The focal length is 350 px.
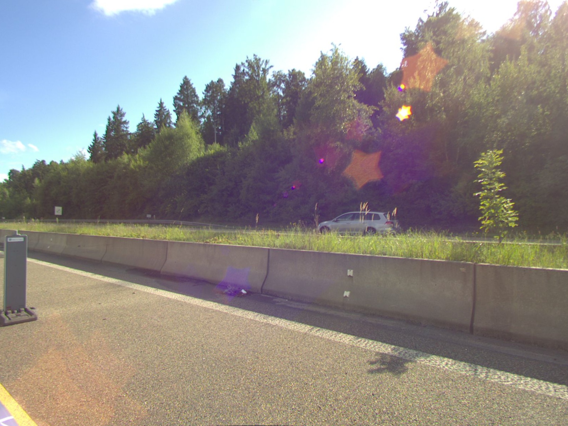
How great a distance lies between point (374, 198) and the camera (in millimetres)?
29057

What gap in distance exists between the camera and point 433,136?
83.8 ft

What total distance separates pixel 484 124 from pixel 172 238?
21.3 metres

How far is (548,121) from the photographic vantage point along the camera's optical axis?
25518 mm

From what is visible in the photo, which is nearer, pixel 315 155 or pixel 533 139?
pixel 533 139

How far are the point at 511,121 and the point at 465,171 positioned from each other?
392 centimetres

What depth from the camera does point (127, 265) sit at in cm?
987

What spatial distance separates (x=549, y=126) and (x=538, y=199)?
4.16 meters

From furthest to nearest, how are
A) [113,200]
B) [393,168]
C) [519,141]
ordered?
1. [113,200]
2. [393,168]
3. [519,141]

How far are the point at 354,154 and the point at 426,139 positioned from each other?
5376 mm

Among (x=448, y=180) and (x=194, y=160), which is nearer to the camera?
(x=448, y=180)

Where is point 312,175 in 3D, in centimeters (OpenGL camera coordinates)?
(256, 325, -3217)

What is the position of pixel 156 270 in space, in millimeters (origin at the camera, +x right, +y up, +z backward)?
(-3311, -1440, -8932)

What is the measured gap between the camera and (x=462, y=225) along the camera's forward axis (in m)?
24.7

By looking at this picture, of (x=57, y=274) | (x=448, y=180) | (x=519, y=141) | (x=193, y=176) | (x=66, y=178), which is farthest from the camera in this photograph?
(x=66, y=178)

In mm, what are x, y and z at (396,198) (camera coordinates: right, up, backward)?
(8442, 1031, -27524)

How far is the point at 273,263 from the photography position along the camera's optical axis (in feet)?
22.1

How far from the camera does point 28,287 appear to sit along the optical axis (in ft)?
24.2

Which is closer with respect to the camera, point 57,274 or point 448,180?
point 57,274

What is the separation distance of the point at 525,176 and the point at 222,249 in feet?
76.4

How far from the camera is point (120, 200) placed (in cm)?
5314

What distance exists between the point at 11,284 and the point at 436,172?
28.3 metres

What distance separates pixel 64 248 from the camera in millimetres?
13331
